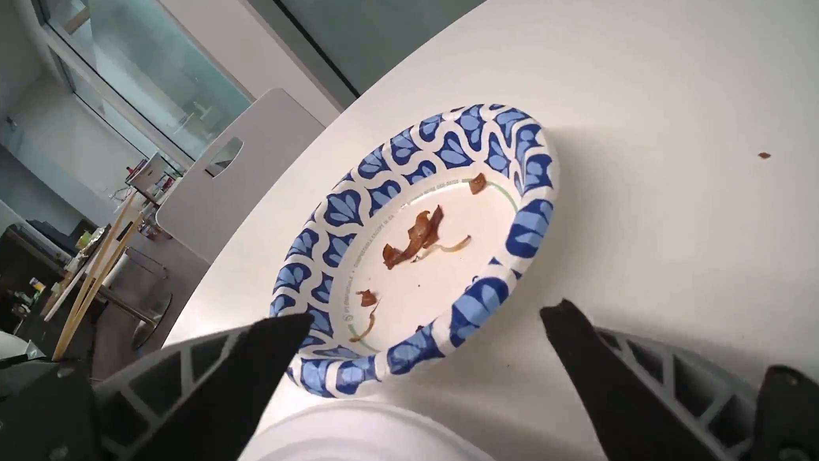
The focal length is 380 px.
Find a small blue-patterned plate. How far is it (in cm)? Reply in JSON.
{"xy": [434, 301], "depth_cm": 20.7}
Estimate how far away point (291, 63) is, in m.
1.07
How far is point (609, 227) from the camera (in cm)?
17.0
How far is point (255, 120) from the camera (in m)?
0.94
